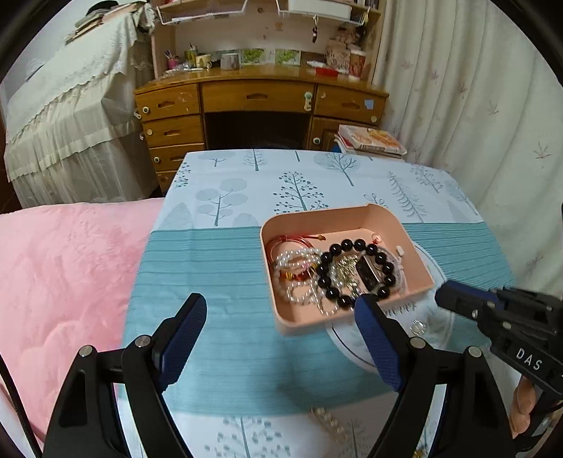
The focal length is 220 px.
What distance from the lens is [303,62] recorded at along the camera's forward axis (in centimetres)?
110.7

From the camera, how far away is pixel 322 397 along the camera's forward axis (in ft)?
0.538

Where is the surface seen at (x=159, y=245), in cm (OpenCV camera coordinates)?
(-16.5, 2.1, 26.8)

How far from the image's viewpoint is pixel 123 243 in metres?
0.407

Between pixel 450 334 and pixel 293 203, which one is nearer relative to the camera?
pixel 450 334

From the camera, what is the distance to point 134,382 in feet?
0.153

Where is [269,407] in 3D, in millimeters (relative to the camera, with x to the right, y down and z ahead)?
(-10, 165, 156)

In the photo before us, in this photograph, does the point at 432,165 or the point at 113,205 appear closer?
the point at 113,205

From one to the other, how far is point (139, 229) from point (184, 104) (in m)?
0.691

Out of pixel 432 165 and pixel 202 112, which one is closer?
pixel 432 165

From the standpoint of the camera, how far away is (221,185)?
354 mm

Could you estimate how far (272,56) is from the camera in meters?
1.082

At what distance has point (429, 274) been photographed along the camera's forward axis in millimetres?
204

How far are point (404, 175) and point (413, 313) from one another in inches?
12.57

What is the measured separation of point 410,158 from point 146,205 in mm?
987

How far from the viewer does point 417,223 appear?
1.078 feet

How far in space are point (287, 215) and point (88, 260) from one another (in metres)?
0.479
